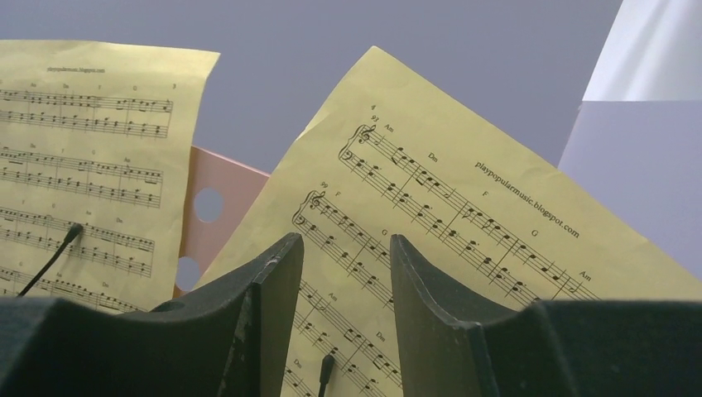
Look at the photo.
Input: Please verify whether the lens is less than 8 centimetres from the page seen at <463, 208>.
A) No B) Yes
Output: A
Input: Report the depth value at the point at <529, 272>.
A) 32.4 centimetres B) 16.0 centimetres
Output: B
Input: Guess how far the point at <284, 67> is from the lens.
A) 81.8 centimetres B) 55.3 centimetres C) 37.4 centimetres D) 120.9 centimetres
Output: B
